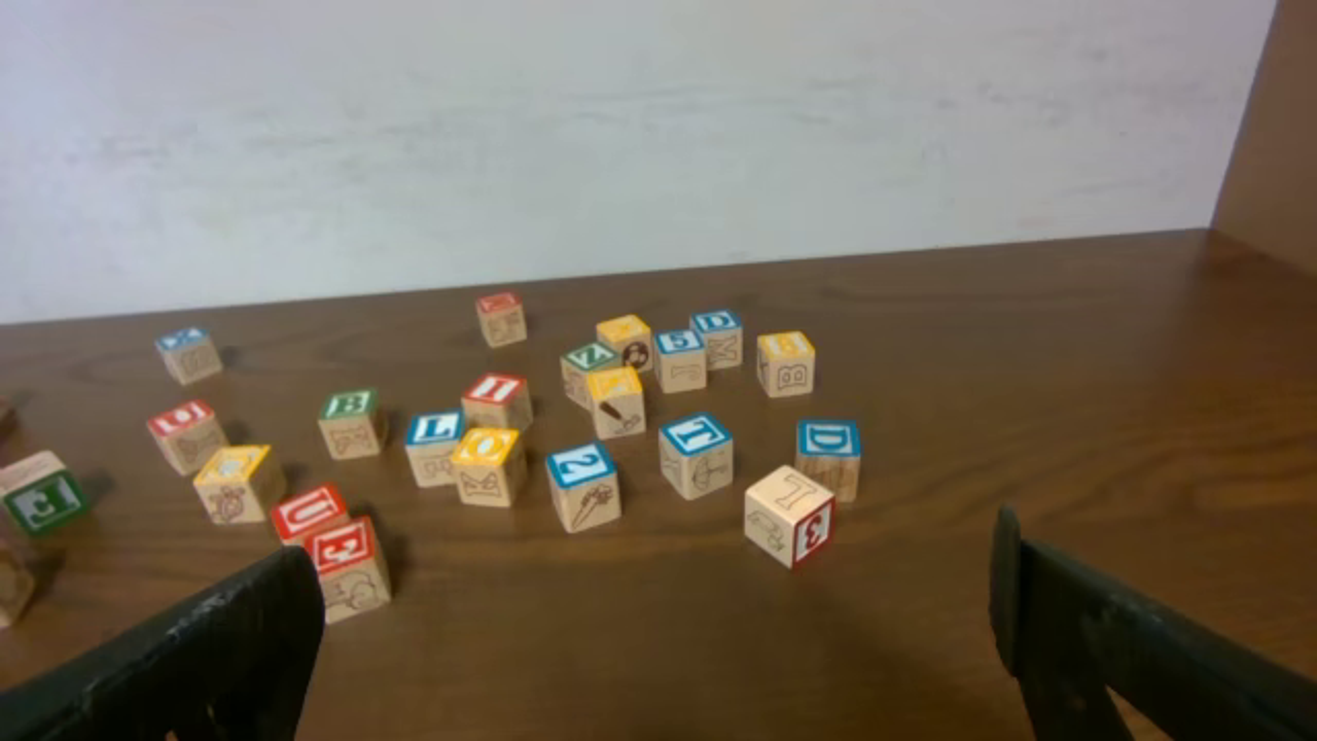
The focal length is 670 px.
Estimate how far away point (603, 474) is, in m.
0.330
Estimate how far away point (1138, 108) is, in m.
0.576
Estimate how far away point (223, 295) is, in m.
0.610
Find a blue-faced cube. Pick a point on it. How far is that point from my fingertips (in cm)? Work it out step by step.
Where the fingertips would meet: at (650, 613), depth ≈ 9.5 cm
Blue-faced cube: at (696, 439), depth ≈ 35.0 cm
Ahead = object depth − fingertip depth = 35.0 − 9.5 = 25.5 cm
Right of the fingertips ≈ 2.3 cm
Down from the fingertips ≈ 0.3 cm
Distance = √(ahead² + right² + down²) = √(25.5² + 2.3² + 0.3²) = 25.6 cm
